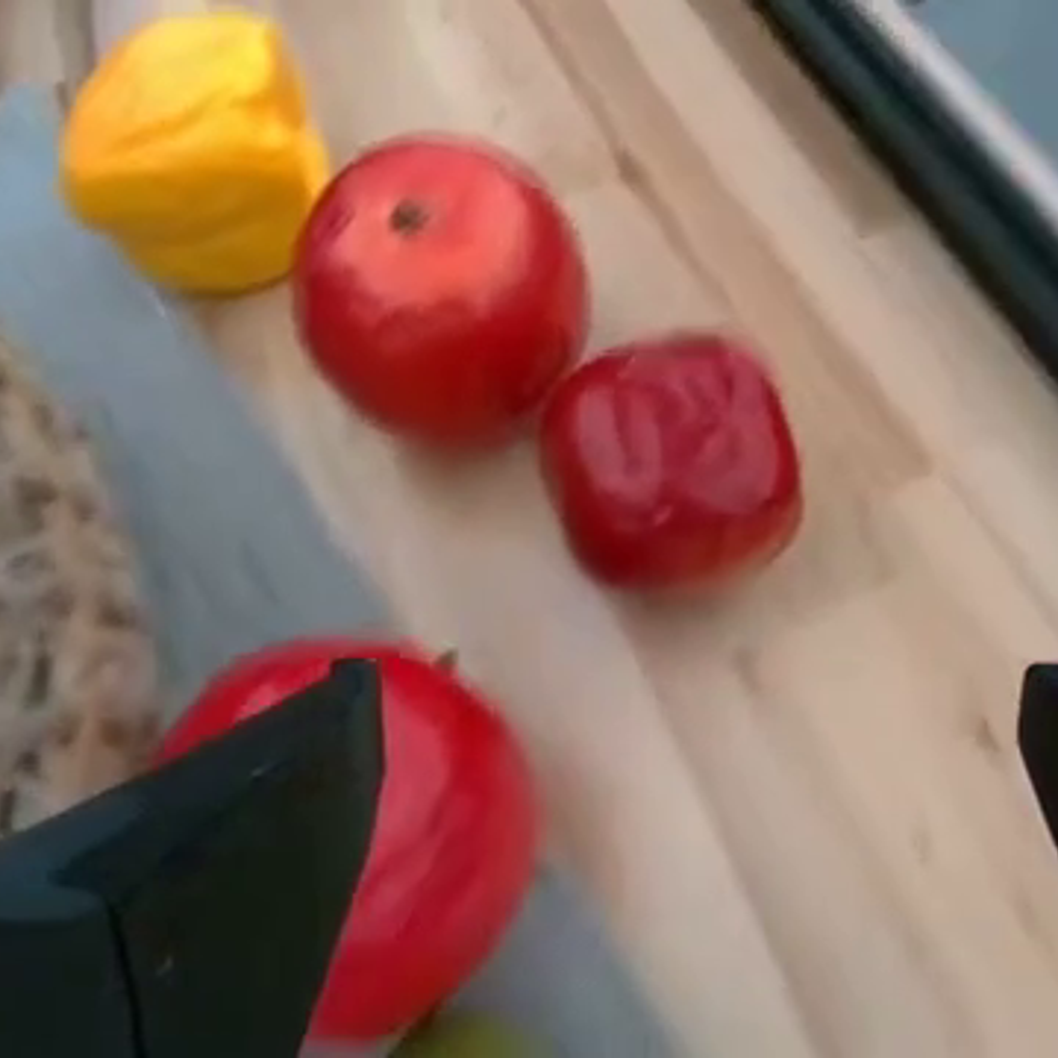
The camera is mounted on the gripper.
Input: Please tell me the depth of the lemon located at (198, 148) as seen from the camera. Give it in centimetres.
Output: 27.8 cm
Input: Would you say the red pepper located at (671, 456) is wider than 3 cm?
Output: Yes
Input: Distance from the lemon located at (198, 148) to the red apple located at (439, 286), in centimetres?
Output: 11.2 cm
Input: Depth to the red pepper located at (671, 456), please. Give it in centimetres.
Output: 21.4 cm
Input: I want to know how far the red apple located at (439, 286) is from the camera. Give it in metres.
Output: 0.226 m
